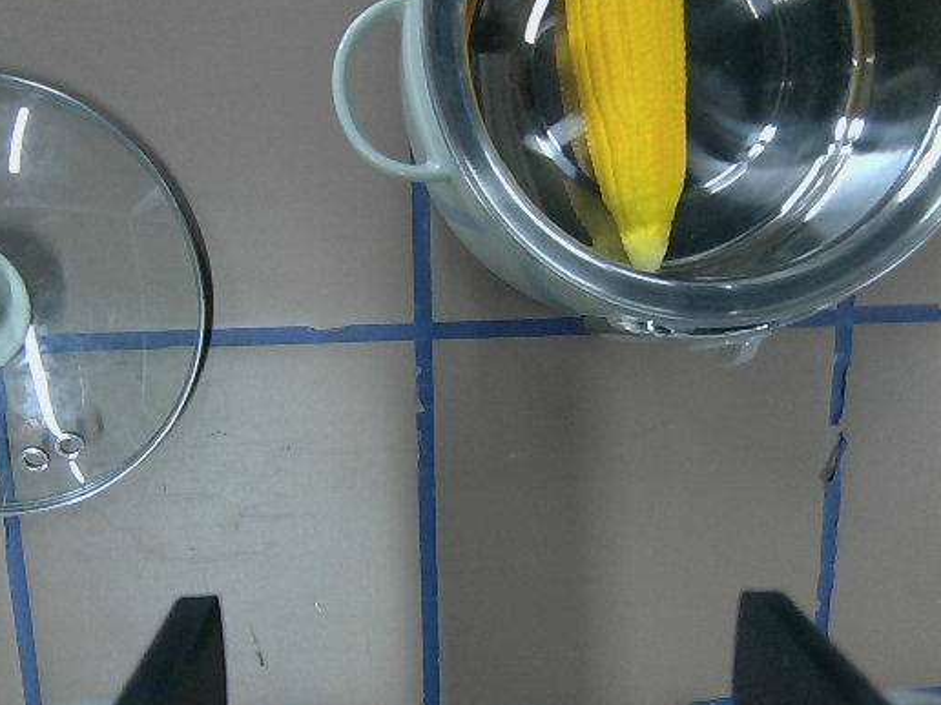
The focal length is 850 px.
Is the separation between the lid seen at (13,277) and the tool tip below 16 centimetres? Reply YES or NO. NO
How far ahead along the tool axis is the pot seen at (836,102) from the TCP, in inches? Approx. 10.7 inches
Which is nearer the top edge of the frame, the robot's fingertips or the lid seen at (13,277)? The lid seen at (13,277)
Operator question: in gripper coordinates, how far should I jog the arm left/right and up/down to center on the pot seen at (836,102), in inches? 7.0 inches right and 5.1 inches up
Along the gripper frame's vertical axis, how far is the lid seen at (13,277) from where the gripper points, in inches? 1.9 inches up
